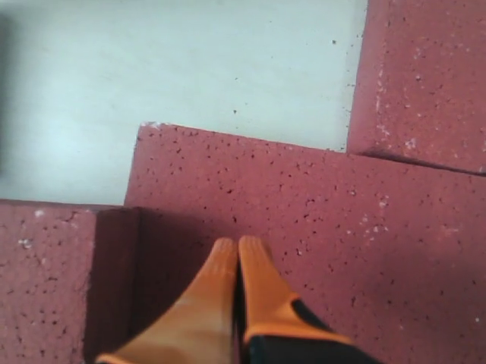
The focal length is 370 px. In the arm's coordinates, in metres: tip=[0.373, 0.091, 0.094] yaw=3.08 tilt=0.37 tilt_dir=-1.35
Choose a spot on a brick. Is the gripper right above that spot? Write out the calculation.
Brick: at (68, 263)
Going straight down, the gripper lands at: (252, 230)
Gap right in the image ≈ -0.063 m
Gap up in the image ≈ -0.005 m
Image right, in the arm's axes = (cos(yaw), sin(yaw)) = (cos(3.08), sin(3.08)) = (-0.998, 0.062)
Image up, in the arm's axes = (-sin(yaw), cos(yaw)) = (-0.062, -0.998)
Move = gap right × image right + gap up × image up = -0.063 × (-0.998, 0.062) + (-0.005) × (-0.062, -0.998) = (0.063, 0.001) m
New position = tip + move = (0.373, 0.091) + (0.063, 0.001) = (0.436, 0.092) m
Distance to move = √(0.063² + 0.001²) = 0.063 m
Lined up (within 0.02 m)? 0.063 ≥ 0.02, so no
